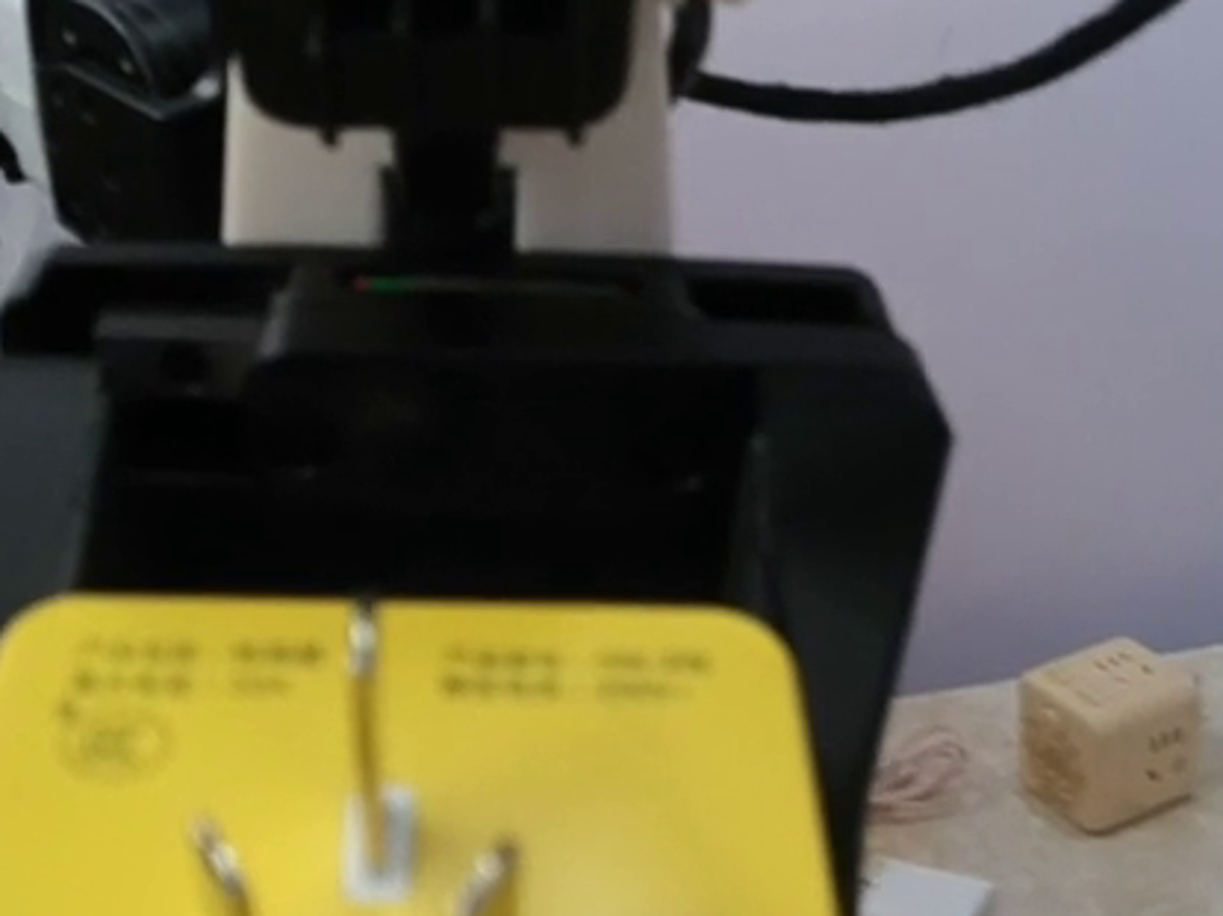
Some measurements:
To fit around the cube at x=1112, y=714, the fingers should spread 7.4 centimetres.
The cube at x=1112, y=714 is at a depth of 57.0 centimetres.
